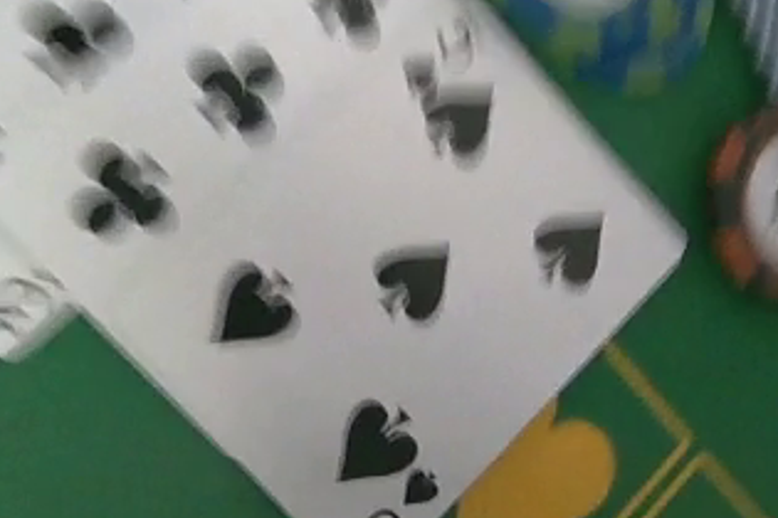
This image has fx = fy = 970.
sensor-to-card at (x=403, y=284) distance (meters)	0.16
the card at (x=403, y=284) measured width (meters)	0.09
